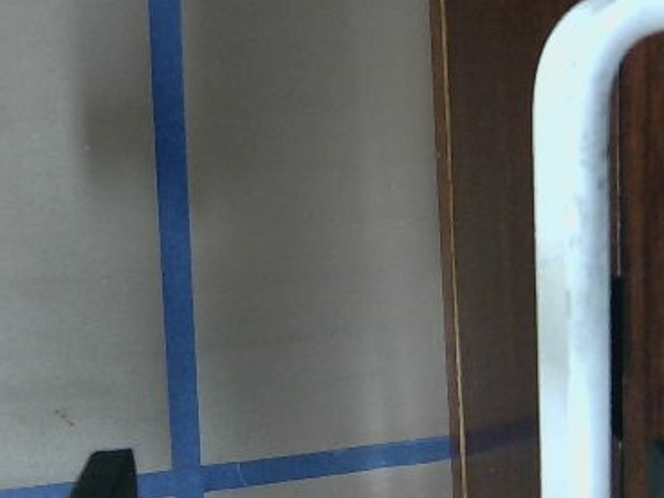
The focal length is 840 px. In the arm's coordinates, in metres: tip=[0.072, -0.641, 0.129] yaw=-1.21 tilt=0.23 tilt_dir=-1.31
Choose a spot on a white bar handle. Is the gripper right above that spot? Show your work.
White bar handle: pixel (578, 304)
Spot straight below the gripper: (271, 279)
Gap right in the image ~ 0.026 m
Gap up in the image ~ 0.037 m (measured in the arm's xy plane; from this camera angle, the point appears below the landing spot)
Image right, in the arm's axes = (cos(yaw), sin(yaw)) = (cos(-1.21), sin(-1.21)) = (0.353, -0.936)
Image up, in the arm's axes = (-sin(yaw), cos(yaw)) = (0.936, 0.353)
Move = gap right * image right + gap up * image up = 0.026 * (0.353, -0.936) + 0.037 * (0.936, 0.353) = (0.044, -0.011) m
New position = tip + move = (0.072, -0.641) + (0.044, -0.011) = (0.116, -0.652) m
Length of the move = sqrt(0.044**2 + (-0.011)**2) = 0.045 m
Lined up (within 0.02 m)? 0.045 >= 0.02, so no
